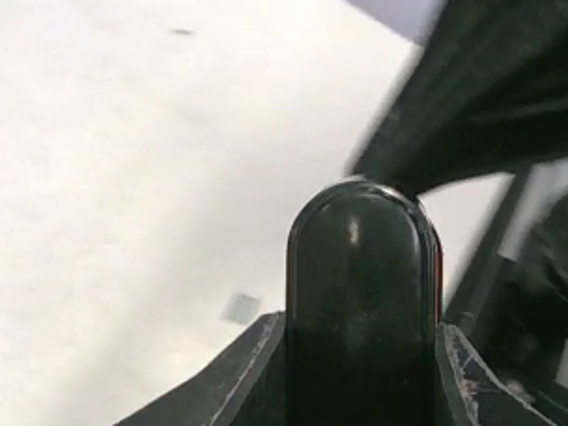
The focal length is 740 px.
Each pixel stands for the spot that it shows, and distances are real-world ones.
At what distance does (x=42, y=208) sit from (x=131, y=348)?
119 millimetres

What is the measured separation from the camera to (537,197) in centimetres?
65.9

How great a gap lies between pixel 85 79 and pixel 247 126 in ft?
0.425

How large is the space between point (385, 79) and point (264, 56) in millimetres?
121

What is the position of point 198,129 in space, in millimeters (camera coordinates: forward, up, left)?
(602, 65, 65)

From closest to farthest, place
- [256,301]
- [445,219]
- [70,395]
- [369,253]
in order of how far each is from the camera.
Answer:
[369,253] < [70,395] < [256,301] < [445,219]

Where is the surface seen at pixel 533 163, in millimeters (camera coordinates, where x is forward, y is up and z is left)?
(215, 15, -75)

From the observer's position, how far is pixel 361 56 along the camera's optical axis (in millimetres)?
728

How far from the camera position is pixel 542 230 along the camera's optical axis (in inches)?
19.70

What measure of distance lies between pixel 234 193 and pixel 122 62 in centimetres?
15.2

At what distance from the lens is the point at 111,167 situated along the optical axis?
0.554 meters

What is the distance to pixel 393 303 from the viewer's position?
128 millimetres

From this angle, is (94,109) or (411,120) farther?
(94,109)

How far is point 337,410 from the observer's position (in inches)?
3.67

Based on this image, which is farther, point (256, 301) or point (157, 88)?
point (157, 88)

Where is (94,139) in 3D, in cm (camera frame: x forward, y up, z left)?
(56.6, 5.3, 13.7)

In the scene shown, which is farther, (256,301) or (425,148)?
(256,301)

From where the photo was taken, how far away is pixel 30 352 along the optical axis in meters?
0.452

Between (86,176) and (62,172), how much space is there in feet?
0.053

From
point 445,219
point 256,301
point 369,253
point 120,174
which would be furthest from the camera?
point 445,219

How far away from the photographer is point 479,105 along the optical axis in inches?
7.48

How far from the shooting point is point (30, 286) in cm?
47.9
